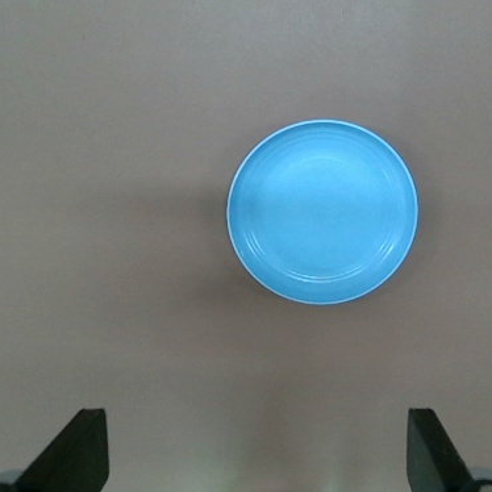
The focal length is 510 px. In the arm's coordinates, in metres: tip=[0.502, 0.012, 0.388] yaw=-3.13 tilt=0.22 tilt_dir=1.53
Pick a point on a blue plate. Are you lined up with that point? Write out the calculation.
Blue plate: pixel (322, 201)
Going straight down, the gripper lands at: (284, 174)
Gap right in the picture ≈ 0.040 m
Gap up in the picture ≈ -0.029 m
Picture right, in the arm's axes = (cos(yaw), sin(yaw)) = (cos(-3.13), sin(-3.13)) = (-1.000, -0.012)
Picture up, in the arm's axes = (-sin(yaw), cos(yaw)) = (0.012, -1.000)
Move = gap right × picture right + gap up × picture up = 0.040 × (-1.000, -0.012) + (-0.029) × (0.012, -1.000) = (-0.040, 0.029) m
Goal = tip + move = (0.502, 0.012) + (-0.040, 0.029) = (0.462, 0.041) m
Distance to move = √((-0.040)² + 0.029²) = 0.049 m
Lined up (within 0.02 m)? 0.049 ≥ 0.02, so no
